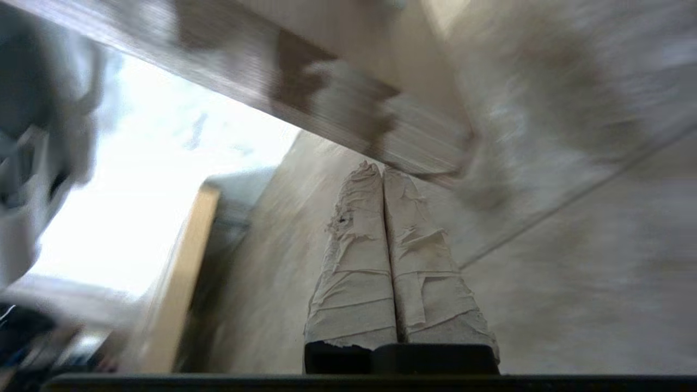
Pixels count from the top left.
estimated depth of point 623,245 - 5.7in
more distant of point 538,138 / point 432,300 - point 538,138
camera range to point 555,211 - 7.0in
